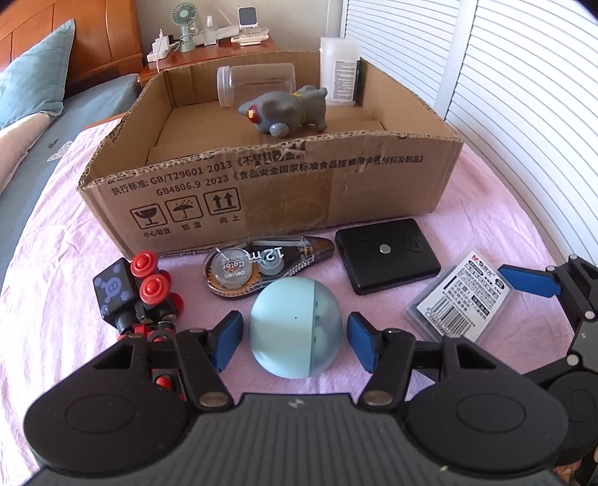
the flat black box located at (387, 254) distance from lens ... 185 millimetres.
deeper object, the pale blue ball located at (296, 333) vs the spot at (106, 337) ... The spot at (106, 337).
the spot at (249, 100) depth ... 300 millimetres.
camera depth of the nightstand located at (209, 49) ... 767 millimetres.
the white bottle located at (340, 75) distance to camera ... 269 millimetres.
the correction tape dispenser located at (262, 267) z distance from camera ... 177 millimetres.
